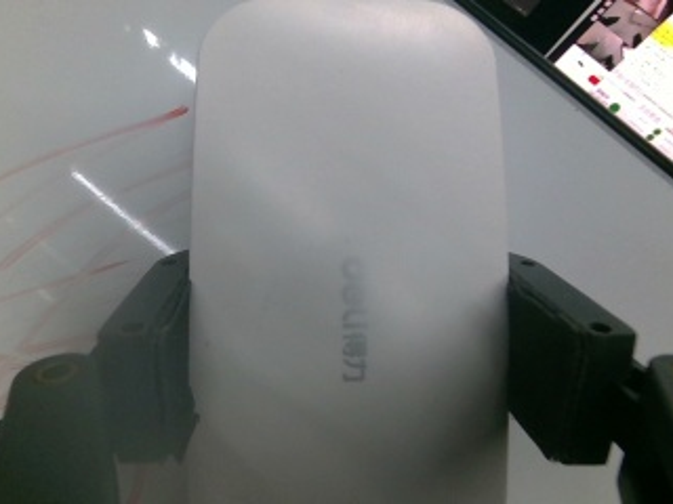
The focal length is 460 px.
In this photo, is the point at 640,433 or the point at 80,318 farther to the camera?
the point at 80,318

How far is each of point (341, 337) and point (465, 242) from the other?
0.029 m

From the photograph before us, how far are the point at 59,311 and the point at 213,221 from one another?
0.186ft

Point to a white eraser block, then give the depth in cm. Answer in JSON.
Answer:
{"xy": [343, 253], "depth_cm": 8.4}

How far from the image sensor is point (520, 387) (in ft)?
0.281

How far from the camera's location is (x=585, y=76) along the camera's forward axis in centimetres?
139.7

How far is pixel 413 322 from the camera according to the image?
8.5 cm

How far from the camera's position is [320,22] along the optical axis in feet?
0.293

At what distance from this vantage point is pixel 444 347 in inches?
3.37

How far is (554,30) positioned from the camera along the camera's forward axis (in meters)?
1.368

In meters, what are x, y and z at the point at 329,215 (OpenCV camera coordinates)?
(-0.002, -0.007, 0.085)

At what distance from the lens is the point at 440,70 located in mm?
91

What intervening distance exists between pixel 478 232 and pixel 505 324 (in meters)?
0.018

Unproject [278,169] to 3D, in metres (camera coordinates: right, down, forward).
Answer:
(-0.011, -0.015, 0.084)

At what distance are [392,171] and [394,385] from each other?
4.0 centimetres

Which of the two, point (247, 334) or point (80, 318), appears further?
point (80, 318)

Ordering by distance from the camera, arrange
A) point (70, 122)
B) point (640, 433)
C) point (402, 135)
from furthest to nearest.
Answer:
point (70, 122) > point (402, 135) > point (640, 433)

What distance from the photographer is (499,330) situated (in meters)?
0.088
